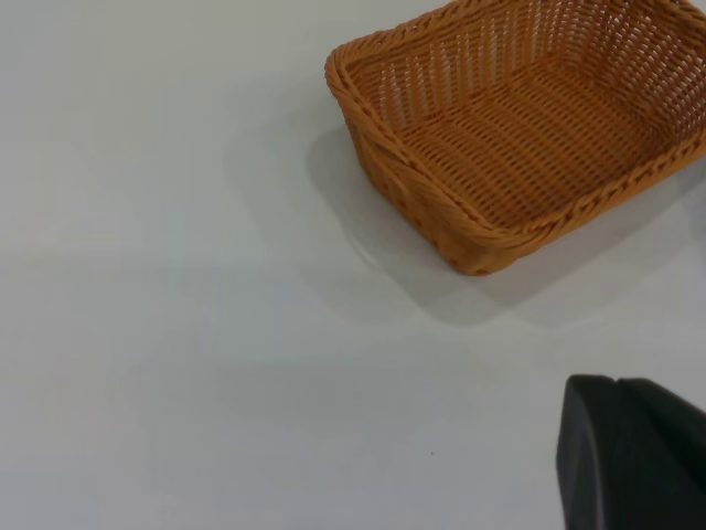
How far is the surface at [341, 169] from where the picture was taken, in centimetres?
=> roughly 51.3 centimetres
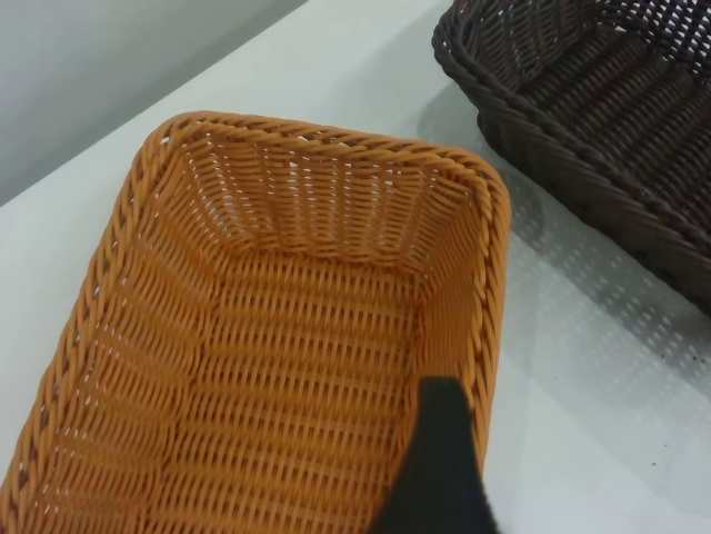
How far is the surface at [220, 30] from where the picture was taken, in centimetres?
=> roughly 54.1 centimetres
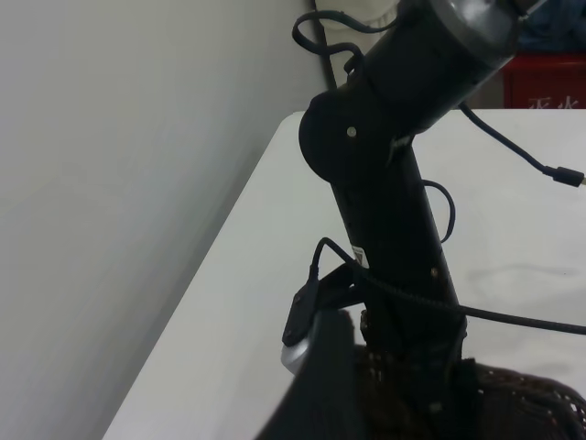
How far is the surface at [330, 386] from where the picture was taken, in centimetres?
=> roughly 9.9 centimetres
